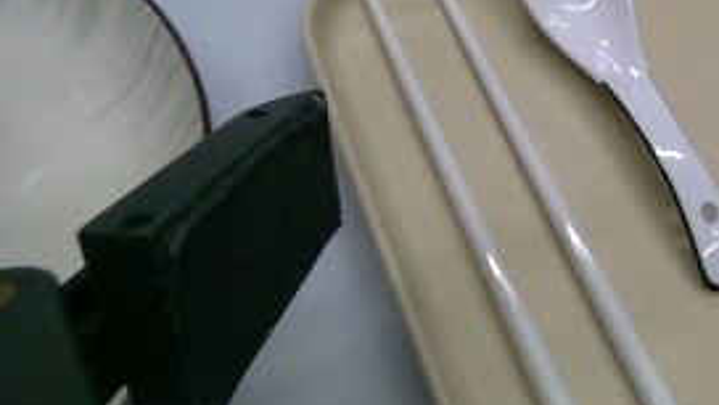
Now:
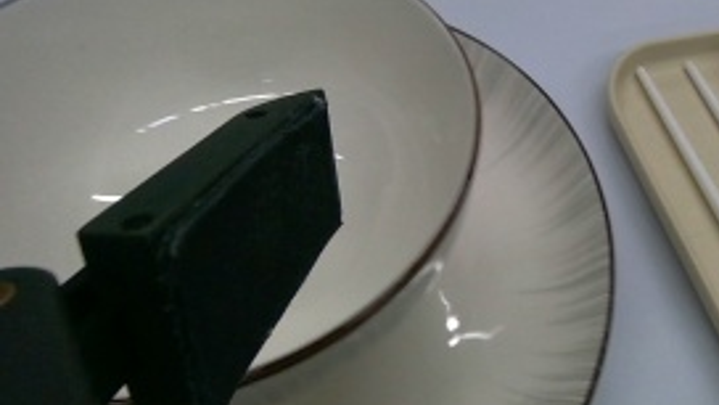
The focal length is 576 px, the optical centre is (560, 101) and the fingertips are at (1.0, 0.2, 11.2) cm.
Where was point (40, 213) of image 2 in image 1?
out of view
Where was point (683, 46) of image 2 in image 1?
out of view
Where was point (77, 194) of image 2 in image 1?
out of view
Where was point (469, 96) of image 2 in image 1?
out of view
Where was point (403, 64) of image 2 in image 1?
out of view
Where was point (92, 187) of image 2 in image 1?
out of view
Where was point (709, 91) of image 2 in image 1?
[460, 16]
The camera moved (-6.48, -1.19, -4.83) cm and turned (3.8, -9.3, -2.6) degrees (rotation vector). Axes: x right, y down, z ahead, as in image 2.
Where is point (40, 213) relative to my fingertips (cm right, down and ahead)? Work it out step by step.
In image 1: out of view, so can't triangulate
Depth by eye ≈ 15.9 cm
Right of the camera = (x - centre x) · depth / focal length = (40 - 560) · 15.9 / 576 = -14.4 cm
Down from the camera = (y - centre y) · depth / focal length = (213 - 101) · 15.9 / 576 = 3.1 cm
From the fingertips = (right, down, depth) - fingertips = (-14.4, 3.1, 15.9) - (1.0, 0.2, 11.2) = (-15.4, 2.9, 4.7) cm
Would closing now pinch that exact spot? no
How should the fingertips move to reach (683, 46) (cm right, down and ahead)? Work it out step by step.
In image 1: out of view, so can't triangulate
Depth by eye ≈ 25.2 cm
Right of the camera = (x - centre x) · depth / focal length = (683 - 560) · 25.2 / 576 = 5.4 cm
Down from the camera = (y - centre y) · depth / focal length = (46 - 101) · 25.2 / 576 = -2.4 cm
From the fingertips = (right, down, depth) - fingertips = (5.4, -2.4, 25.2) - (1.0, 0.2, 11.2) = (4.4, -2.6, 14.0) cm
Would closing now pinch that exact spot? no
